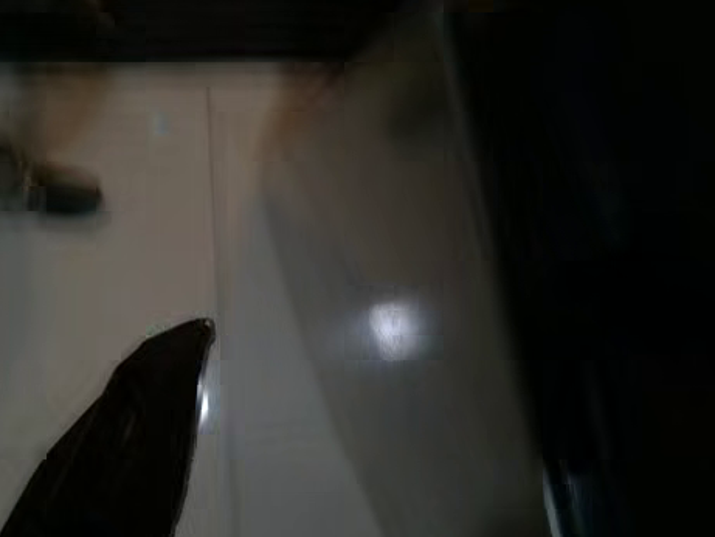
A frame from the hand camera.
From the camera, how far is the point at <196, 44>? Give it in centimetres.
Approximately 90.6 cm.

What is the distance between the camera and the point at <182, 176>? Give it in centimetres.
It's 92.4 cm away.

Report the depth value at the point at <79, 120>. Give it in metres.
The depth is 0.894 m.

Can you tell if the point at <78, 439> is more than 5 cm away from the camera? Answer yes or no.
Yes

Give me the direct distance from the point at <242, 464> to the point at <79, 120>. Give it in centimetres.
That's roughly 57.1 cm.

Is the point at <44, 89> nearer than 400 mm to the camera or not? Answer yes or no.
No

